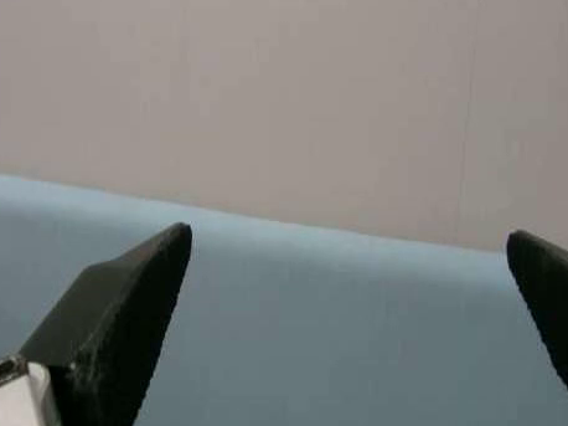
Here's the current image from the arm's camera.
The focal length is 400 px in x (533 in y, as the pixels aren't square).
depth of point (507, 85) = 41.8cm
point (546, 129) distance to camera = 40.7cm
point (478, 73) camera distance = 42.7cm
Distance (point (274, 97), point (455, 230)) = 24.4cm
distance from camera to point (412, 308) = 33.9cm
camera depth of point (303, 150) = 49.1cm
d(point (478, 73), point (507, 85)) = 3.2cm
